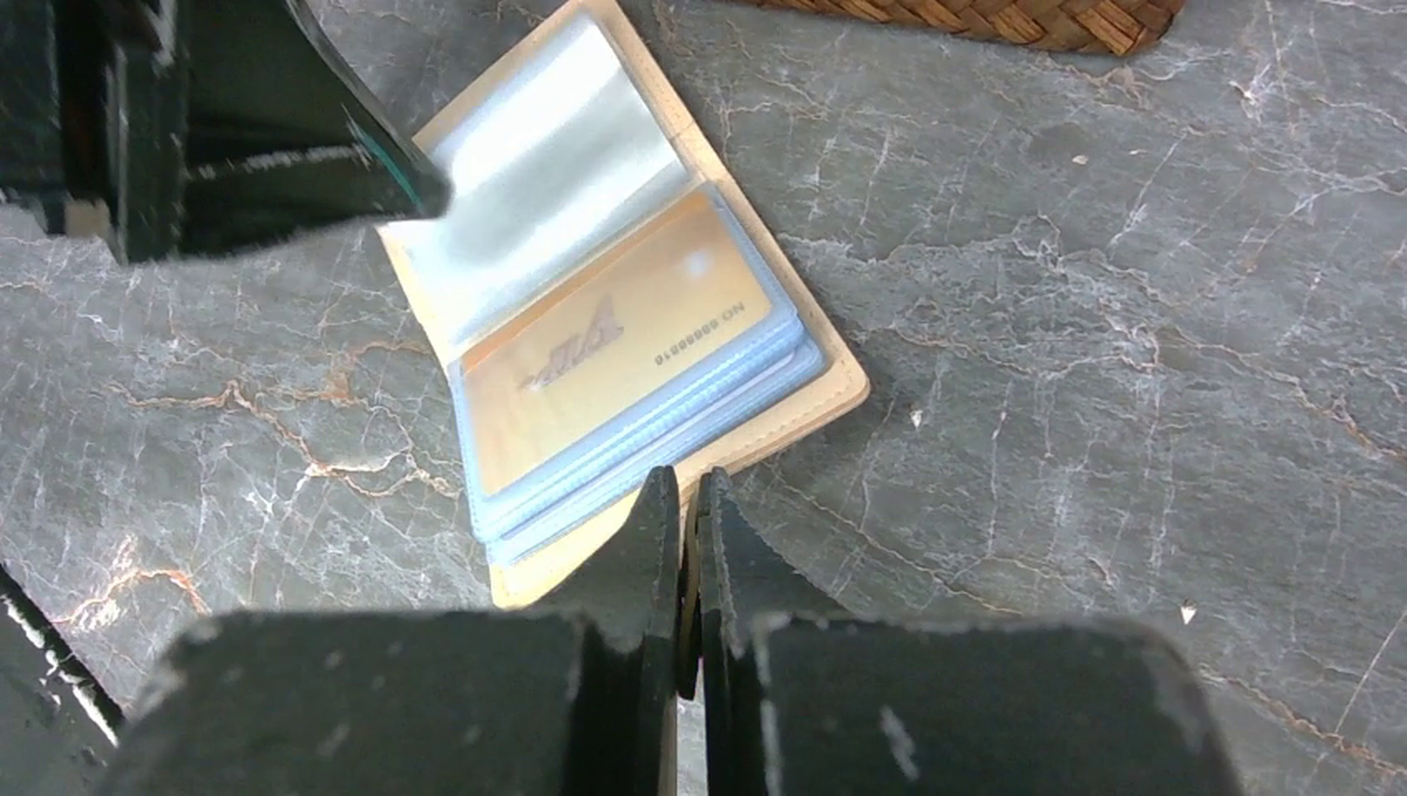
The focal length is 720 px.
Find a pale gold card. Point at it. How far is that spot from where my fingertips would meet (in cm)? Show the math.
Where the fingertips would meet: at (692, 481), depth ~ 15.0 cm
Pale gold card: at (671, 297), depth ~ 17.1 cm
Ahead = object depth - fingertip depth = 17.1 - 15.0 = 2.1 cm
Right of the fingertips ~ -0.5 cm
Down from the fingertips ~ -4.1 cm
Total distance = sqrt(ahead**2 + right**2 + down**2) = sqrt(2.1**2 + (-0.5)**2 + (-4.1)**2) = 4.6 cm
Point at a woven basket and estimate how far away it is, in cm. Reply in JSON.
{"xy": [1087, 33], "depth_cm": 17.0}
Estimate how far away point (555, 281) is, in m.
0.197
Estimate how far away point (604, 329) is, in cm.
17.8
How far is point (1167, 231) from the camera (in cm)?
16.8
